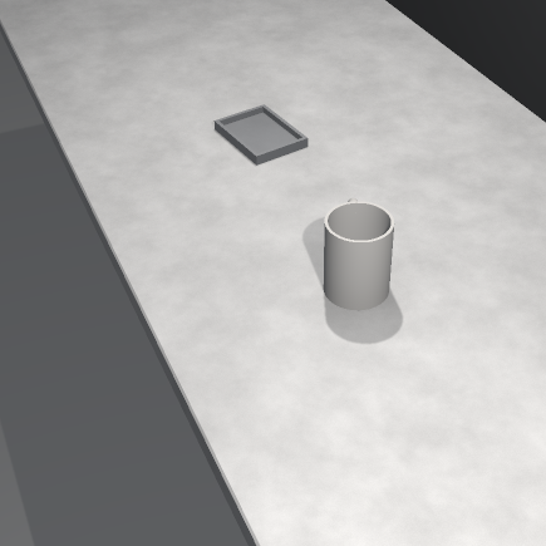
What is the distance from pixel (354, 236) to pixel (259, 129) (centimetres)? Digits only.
29.2
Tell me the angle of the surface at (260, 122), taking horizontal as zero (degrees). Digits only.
0
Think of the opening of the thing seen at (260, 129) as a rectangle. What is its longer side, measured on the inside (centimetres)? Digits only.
9.1
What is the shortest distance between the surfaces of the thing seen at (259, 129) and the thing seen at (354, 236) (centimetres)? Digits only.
18.9
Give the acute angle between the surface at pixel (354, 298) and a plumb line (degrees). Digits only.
0
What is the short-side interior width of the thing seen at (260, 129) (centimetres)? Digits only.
6.4
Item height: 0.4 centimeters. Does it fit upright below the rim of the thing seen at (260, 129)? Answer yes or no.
yes
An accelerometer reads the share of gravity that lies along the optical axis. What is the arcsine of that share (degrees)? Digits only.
39
